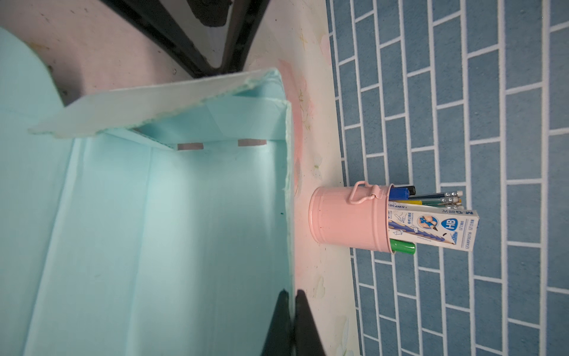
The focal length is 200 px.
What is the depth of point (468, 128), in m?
0.337
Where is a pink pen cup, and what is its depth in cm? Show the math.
Pixel: (346, 210)
Endpoints: (309, 207), (386, 218)
Size in pixels = sqrt((386 - 309)**2 + (218 - 207)**2) = 78 px
Actual size ~ 11.4 cm
Distance = focal length * actual size / size in pixels = 200 * 11.4 / 78 = 29.2 cm
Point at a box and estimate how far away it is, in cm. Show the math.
Pixel: (429, 225)
Endpoints: (429, 244), (434, 207)
Size in pixels = sqrt((434 - 429)**2 + (244 - 207)**2) = 37 px
Actual size ~ 5.1 cm
Distance = focal length * actual size / size in pixels = 200 * 5.1 / 37 = 27.6 cm
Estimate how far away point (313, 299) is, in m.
0.329
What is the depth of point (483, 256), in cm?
35.1
